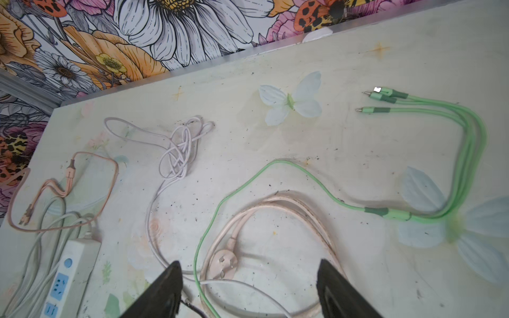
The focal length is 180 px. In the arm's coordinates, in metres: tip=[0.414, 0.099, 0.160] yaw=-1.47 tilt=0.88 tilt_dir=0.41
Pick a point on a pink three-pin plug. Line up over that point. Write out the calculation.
Pink three-pin plug: at (224, 263)
Where the gripper would land: (288, 251)
Gap right in the picture ≈ -0.078 m
Gap up in the picture ≈ -0.012 m
Picture right, in the arm's axes = (cos(yaw), sin(yaw)) = (cos(-1.47), sin(-1.47)) = (0.101, -0.995)
Picture up, in the arm's axes = (-sin(yaw), cos(yaw)) = (0.995, 0.101)
Move = gap right * picture right + gap up * picture up = -0.078 * (0.101, -0.995) + (-0.012) * (0.995, 0.101) = (-0.020, 0.076) m
Goal = tip + move = (0.414, 0.099) + (-0.020, 0.076) = (0.394, 0.175) m
Length of the move = sqrt((-0.020)^2 + 0.076^2) = 0.079 m
Lined up already (within 0.02 m)? 0.079 >= 0.02, so no
